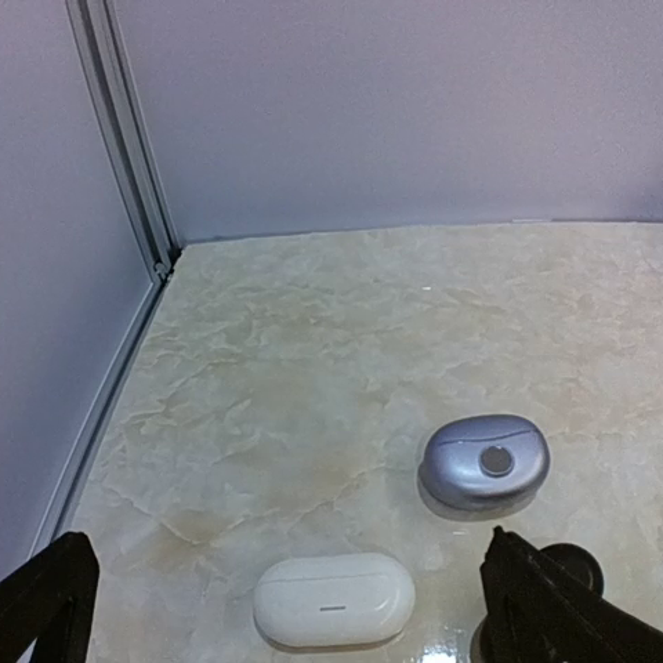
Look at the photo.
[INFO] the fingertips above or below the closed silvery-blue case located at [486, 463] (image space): below
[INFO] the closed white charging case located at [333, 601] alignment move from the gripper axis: right by 18 mm, then down by 81 mm
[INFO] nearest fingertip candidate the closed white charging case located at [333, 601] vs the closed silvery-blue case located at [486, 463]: closed white charging case
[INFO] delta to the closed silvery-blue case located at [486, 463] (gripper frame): right by 90 mm, then down by 52 mm, then forward by 89 mm
